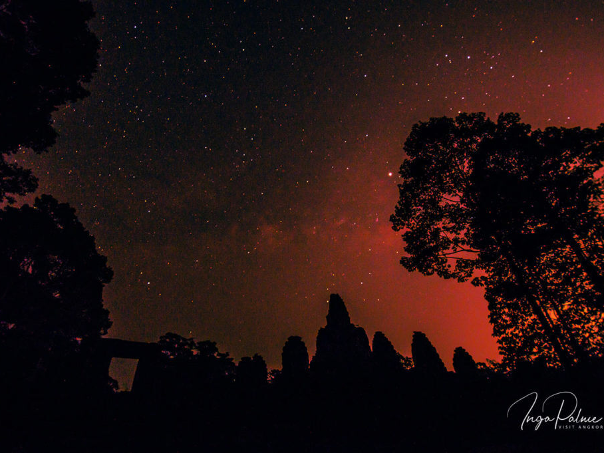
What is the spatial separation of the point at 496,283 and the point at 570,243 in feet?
9.82

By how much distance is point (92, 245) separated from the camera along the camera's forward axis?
17.8m

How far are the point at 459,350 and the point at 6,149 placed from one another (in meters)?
32.2

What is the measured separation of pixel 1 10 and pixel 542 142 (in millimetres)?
20266

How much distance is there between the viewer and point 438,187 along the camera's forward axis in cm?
1309

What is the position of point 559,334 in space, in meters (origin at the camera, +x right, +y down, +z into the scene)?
(9.58, 4.02, 10.61)

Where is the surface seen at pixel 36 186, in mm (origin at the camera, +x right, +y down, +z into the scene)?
(-10972, -1648, 10614)

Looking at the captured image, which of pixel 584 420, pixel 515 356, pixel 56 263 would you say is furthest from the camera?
pixel 56 263

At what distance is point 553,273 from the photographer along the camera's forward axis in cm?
1152

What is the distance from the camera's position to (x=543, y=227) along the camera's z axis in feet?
37.3

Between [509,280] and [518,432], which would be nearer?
[518,432]

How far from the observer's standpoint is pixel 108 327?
1922 cm

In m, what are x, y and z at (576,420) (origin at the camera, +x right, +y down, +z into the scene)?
(9.60, 6.79, 10.01)

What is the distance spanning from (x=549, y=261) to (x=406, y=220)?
5655mm

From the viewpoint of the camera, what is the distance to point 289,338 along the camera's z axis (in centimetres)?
2970

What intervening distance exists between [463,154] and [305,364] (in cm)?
2370

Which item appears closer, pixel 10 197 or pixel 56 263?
pixel 10 197

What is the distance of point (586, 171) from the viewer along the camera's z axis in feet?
35.7

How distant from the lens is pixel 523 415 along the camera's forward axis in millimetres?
10751

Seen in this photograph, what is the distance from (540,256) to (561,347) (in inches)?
138

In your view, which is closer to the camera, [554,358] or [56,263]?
[554,358]

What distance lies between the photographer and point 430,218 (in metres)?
13.1

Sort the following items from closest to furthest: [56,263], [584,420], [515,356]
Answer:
[584,420] < [515,356] < [56,263]
